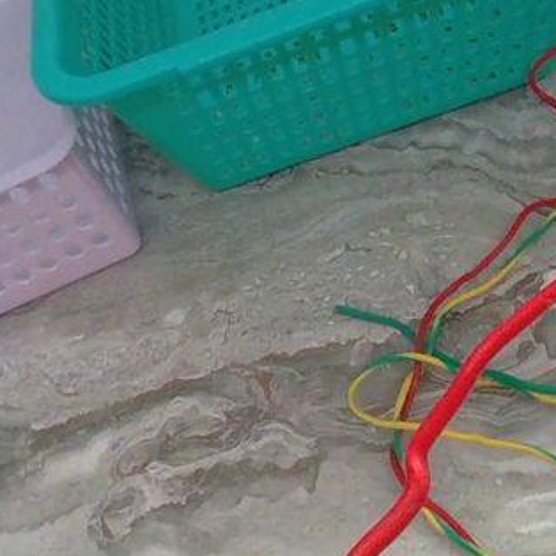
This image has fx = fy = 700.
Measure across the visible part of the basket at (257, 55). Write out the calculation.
Actual size ~ 22.2 cm
Edge pixels: (34, 63), (530, 63)
Size in the image = 530 - 34 = 496 px
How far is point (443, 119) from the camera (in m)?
0.353
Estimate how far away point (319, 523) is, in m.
0.272
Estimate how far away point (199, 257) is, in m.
0.354
